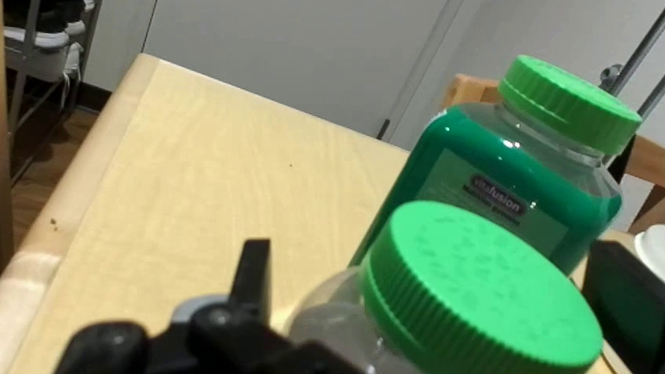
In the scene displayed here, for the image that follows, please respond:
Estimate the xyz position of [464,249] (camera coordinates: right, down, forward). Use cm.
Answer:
(3.5, 1.6, 15.3)

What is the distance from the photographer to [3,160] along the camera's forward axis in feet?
1.31

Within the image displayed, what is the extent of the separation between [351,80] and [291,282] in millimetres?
2028

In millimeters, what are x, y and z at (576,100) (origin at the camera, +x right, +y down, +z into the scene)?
(97, -34, 234)

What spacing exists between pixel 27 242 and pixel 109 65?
202.7 cm

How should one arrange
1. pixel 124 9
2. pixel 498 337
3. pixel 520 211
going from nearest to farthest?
pixel 498 337
pixel 520 211
pixel 124 9

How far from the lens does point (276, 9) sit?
2155 mm

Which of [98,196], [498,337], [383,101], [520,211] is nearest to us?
[498,337]

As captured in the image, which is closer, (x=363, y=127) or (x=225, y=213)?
(x=225, y=213)

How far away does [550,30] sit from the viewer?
171.6 cm

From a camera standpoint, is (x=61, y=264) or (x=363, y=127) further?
(x=363, y=127)

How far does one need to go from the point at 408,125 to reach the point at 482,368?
93.12 inches

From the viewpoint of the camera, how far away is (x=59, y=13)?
1.45 meters

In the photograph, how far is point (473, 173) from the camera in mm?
249

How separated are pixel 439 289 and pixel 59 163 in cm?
195.7

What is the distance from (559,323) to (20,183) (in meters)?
1.84

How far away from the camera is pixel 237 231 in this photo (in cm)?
41.8

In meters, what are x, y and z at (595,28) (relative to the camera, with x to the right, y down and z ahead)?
(0.671, -0.406, 1.503)

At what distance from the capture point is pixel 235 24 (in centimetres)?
216.4

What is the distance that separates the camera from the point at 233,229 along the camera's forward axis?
41.7cm

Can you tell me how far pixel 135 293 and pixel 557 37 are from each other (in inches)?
63.43

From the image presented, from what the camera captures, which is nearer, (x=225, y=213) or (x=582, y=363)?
(x=582, y=363)

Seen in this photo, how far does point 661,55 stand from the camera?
1.25 meters
